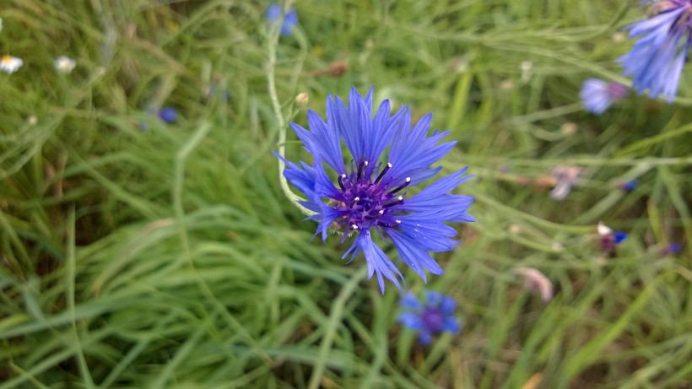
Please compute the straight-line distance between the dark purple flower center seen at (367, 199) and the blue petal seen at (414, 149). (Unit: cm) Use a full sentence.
From the dark purple flower center seen at (367, 199) to the blue petal seen at (414, 149) it is 1.5 centimeters.

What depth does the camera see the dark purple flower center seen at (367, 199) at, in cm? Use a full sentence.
The scene depth at the dark purple flower center seen at (367, 199) is 16.2 centimeters.

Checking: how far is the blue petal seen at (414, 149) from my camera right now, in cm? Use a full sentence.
In camera coordinates, the blue petal seen at (414, 149) has a depth of 15.7 centimeters.

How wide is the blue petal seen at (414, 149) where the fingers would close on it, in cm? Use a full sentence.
The width of the blue petal seen at (414, 149) is 1.0 centimeters.

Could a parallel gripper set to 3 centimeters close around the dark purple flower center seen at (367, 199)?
Yep

